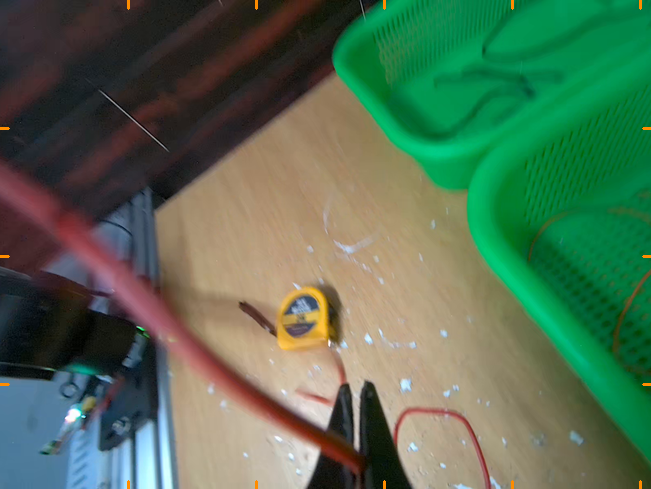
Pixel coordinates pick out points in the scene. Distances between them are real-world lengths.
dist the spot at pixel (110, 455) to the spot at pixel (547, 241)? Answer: 0.493 metres.
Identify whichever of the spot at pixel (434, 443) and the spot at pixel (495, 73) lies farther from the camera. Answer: The spot at pixel (495, 73).
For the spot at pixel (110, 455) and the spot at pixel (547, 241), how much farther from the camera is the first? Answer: 0.107 metres.
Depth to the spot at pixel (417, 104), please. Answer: 0.369 metres.
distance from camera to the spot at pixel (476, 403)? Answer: 0.202 metres.
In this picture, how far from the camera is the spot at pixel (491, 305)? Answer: 0.226 metres.
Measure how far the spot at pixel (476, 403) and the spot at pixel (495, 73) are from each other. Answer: 0.366 metres.
